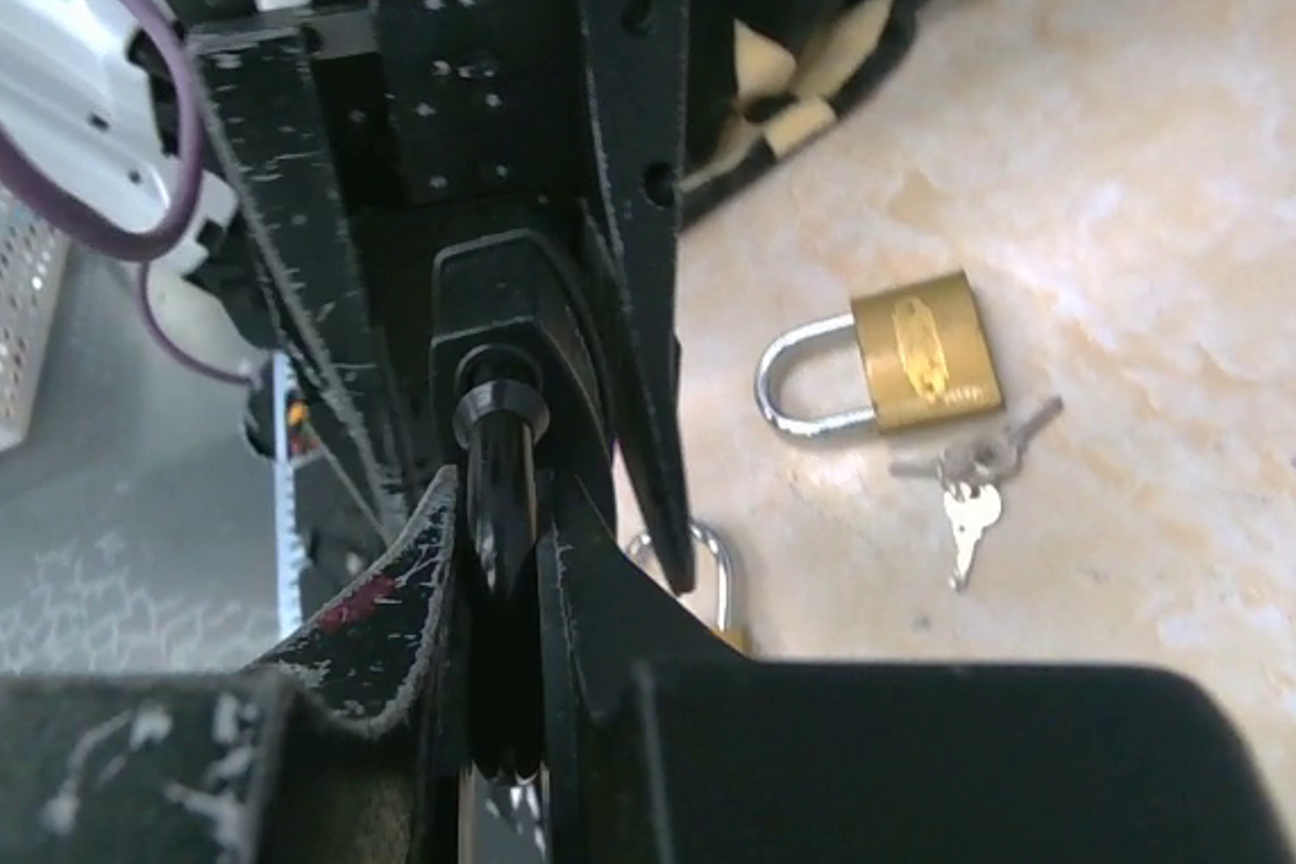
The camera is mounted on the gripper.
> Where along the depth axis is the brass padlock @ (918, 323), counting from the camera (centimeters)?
42.2 centimeters
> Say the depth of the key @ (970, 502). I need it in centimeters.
39.0 centimeters
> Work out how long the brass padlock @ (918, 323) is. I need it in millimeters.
101 millimeters
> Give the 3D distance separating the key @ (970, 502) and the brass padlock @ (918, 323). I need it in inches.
3.1 inches
